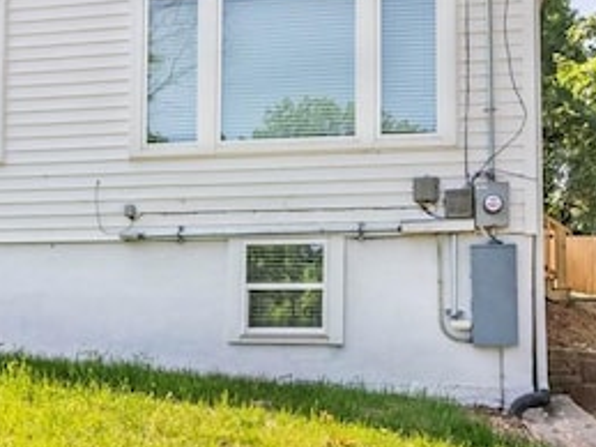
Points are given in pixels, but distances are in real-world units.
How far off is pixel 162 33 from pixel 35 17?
127cm

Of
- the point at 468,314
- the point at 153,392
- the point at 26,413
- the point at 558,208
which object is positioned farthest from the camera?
the point at 558,208

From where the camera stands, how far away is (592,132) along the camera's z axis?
25.6m

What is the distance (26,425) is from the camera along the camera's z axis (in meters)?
4.58

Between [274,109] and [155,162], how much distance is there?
1186 millimetres

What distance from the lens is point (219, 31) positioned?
7.10m

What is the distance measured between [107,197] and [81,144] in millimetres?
553

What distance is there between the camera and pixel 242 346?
7.08m

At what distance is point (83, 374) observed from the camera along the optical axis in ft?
19.8

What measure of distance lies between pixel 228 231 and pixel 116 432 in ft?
8.78

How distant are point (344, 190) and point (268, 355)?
1.57 m

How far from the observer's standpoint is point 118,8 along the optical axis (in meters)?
7.26

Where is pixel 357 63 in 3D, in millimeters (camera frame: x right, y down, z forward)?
(508, -1378, 6835)

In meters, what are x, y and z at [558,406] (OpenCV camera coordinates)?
(2.08, 1.44, 6.79)

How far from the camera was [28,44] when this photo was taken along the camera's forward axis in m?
7.38

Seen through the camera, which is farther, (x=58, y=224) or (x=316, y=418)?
(x=58, y=224)

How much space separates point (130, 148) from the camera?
23.7ft

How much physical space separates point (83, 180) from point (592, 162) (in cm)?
2191

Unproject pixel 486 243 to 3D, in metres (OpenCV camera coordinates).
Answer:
(1.51, 0.14, 6.62)

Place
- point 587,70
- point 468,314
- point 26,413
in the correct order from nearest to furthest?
point 26,413 → point 468,314 → point 587,70

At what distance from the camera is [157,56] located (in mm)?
7224

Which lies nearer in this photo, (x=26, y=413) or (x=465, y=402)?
(x=26, y=413)

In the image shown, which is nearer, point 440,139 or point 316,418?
point 316,418
